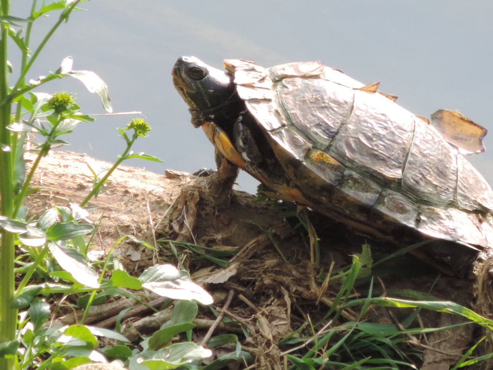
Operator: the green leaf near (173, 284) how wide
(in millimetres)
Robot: 16 mm
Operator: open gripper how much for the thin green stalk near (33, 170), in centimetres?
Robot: 0.3 cm
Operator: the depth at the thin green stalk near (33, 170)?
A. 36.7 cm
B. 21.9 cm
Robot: A. 36.7 cm
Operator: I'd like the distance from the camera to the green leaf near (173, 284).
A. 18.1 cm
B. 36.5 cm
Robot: B. 36.5 cm
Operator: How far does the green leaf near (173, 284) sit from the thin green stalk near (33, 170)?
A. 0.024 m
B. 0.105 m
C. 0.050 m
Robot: B. 0.105 m
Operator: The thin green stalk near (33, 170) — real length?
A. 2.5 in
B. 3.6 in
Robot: A. 2.5 in
